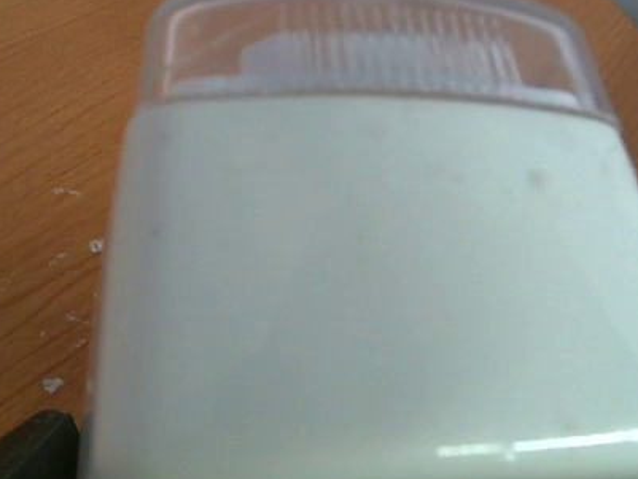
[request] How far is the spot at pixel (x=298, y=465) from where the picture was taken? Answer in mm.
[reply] Roughly 52 mm.
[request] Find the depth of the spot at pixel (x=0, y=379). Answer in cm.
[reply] Roughly 20.3 cm.
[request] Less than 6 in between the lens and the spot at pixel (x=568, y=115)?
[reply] Yes.
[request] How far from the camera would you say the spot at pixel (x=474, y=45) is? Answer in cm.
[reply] Roughly 6.8 cm.
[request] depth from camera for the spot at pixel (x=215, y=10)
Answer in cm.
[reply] Roughly 6.5 cm.
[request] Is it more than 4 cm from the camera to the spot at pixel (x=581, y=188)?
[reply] Yes.
